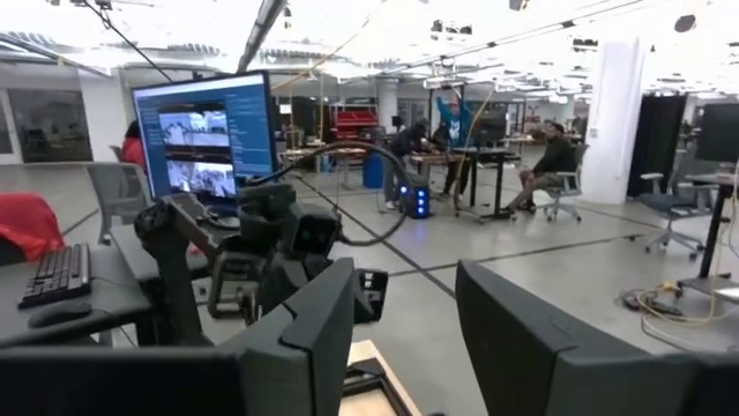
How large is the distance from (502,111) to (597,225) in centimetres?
196.9

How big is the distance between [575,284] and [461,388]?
1.845 meters

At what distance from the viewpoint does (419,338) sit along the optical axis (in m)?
2.492

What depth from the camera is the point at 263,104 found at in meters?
0.993

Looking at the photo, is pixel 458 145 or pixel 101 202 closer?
pixel 101 202

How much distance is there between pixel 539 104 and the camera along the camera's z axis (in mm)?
5812

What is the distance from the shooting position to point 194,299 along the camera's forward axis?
2.184 ft

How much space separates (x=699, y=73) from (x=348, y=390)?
620.3 cm

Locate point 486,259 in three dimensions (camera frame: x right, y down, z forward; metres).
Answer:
(1.192, 0.512, 3.812)

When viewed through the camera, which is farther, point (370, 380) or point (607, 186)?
point (607, 186)

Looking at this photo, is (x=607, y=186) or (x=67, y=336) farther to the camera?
(x=607, y=186)

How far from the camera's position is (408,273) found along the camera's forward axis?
344.8 cm

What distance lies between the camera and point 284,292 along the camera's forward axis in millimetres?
322

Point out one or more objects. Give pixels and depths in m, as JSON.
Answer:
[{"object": "monitor", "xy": [203, 131], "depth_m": 1.152}]

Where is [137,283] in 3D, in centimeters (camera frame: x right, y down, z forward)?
(-69.9, 22.5, 112.3)

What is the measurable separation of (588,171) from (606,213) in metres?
0.658

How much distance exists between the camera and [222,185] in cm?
116.3

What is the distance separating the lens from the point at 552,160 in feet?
16.614
